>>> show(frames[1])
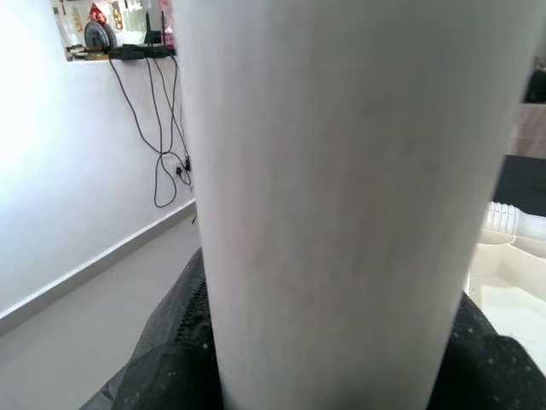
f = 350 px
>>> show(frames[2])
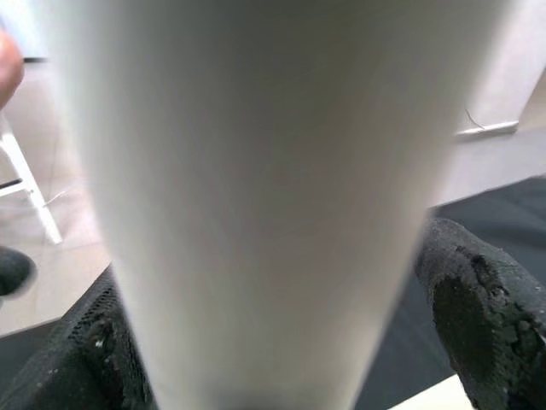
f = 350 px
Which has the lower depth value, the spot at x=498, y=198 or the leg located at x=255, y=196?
the leg located at x=255, y=196
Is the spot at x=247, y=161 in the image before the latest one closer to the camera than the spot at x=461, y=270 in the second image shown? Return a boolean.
true
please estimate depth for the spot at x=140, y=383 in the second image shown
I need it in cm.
7 centimetres
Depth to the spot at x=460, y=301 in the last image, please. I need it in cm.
7 centimetres
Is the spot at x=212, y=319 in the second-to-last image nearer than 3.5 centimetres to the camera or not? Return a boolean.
false
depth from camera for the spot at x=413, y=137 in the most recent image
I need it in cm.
4 centimetres
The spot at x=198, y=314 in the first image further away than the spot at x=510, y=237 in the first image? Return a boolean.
false
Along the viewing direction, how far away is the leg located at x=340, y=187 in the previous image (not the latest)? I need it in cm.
5 centimetres
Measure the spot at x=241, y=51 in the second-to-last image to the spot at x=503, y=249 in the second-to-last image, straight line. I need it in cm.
29 centimetres
